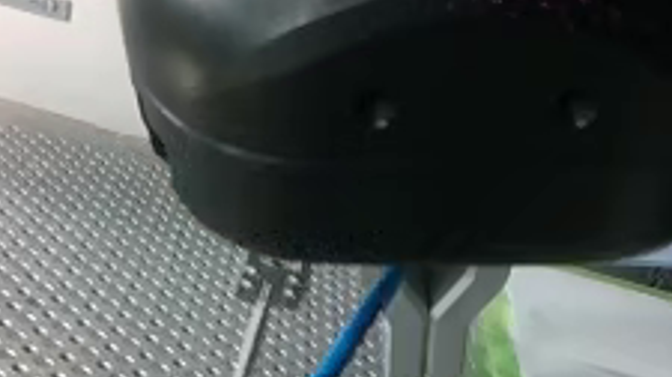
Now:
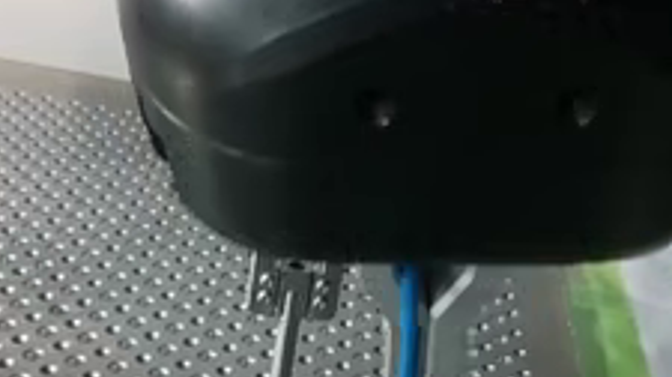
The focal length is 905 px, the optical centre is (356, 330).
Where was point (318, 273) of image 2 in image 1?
[293, 271]
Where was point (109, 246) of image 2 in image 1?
[75, 256]
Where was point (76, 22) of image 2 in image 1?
[19, 66]
